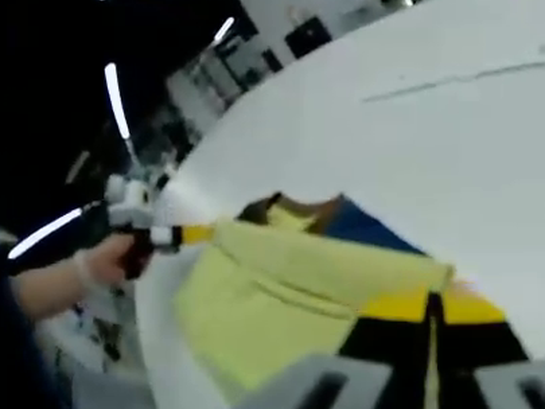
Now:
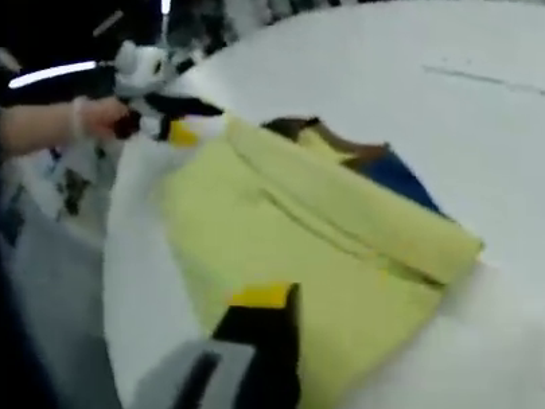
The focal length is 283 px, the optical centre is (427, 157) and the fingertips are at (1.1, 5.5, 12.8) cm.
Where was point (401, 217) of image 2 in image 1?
[368, 266]
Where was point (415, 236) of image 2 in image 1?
[384, 280]
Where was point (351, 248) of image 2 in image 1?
[334, 310]
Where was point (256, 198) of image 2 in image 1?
[248, 291]
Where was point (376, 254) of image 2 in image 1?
[359, 308]
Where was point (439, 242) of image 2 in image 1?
[406, 279]
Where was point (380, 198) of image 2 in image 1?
[345, 254]
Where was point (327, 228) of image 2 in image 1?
[310, 298]
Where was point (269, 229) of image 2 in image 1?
[265, 316]
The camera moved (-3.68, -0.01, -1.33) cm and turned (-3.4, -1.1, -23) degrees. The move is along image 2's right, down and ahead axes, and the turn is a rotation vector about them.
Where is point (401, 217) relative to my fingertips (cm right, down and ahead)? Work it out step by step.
Same point in image 1: (368, 266)
Lens distortion: too large to triangulate
Depth by eye ≈ 17.5 cm
Right of the camera = (x - centre x) · depth / focal length = (401 - 427) · 17.5 / 283 = -1.6 cm
Down from the camera = (y - centre y) · depth / focal length = (217 - 157) · 17.5 / 283 = 3.7 cm
From the fingertips = (right, down, depth) - fingertips = (-1.6, 3.7, 17.5) - (1.1, 5.5, 12.8) = (-2.7, -1.8, 4.7) cm
If I closed now, would that point be between the fingertips? no
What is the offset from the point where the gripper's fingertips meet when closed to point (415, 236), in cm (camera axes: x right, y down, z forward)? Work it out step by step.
Same point in image 1: (384, 280)
Lens distortion: too large to triangulate
Depth by eye ≈ 16.4 cm
Right of the camera ≈ -0.8 cm
Down from the camera ≈ 4.7 cm
From the fingertips = (right, down, depth) - fingertips = (-0.8, 4.7, 16.4) - (1.1, 5.5, 12.8) = (-1.9, -0.8, 3.6) cm
If I closed now, would that point be between the fingertips? no
